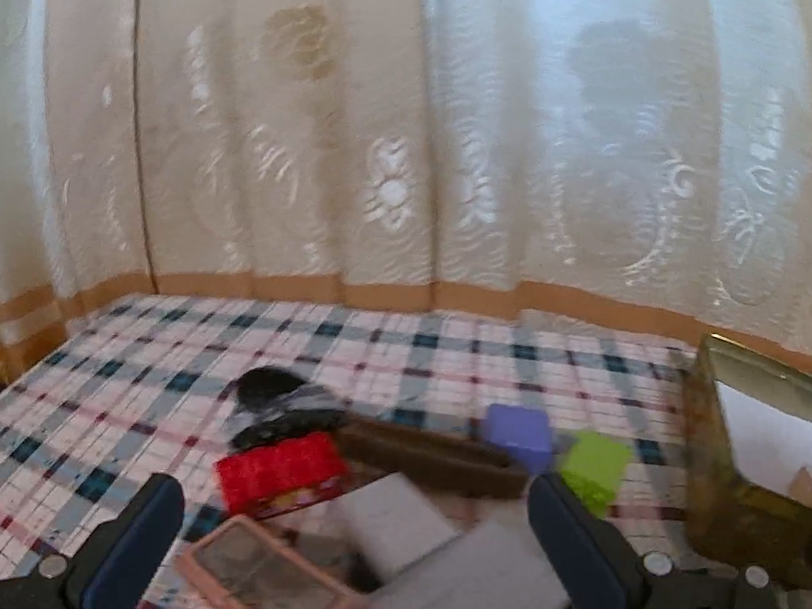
- Which side of the frame, left or right, is free of the pink case @ column 272, row 593?
- right
- Suppose a robot must pull the red box @ column 282, row 471, not push it, so it ends up further off-centre in the image. Which side of the red box @ column 282, row 471 should the gripper hold, left or right?
- left
